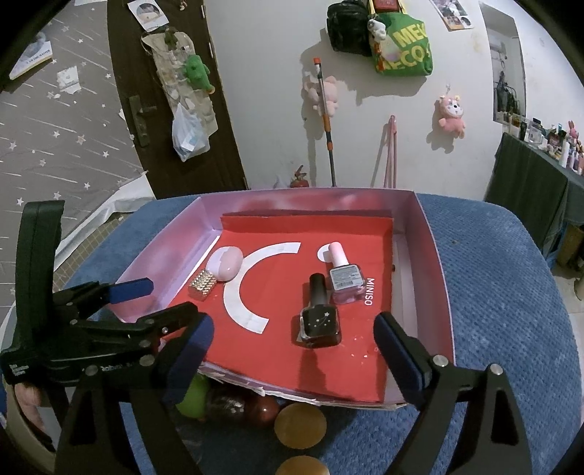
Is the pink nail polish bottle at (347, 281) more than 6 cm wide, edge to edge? no
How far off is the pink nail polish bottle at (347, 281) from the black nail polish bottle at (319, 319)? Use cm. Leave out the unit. 5.0
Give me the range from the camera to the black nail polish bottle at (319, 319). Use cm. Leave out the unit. 18.7
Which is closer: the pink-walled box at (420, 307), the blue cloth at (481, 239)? pink-walled box
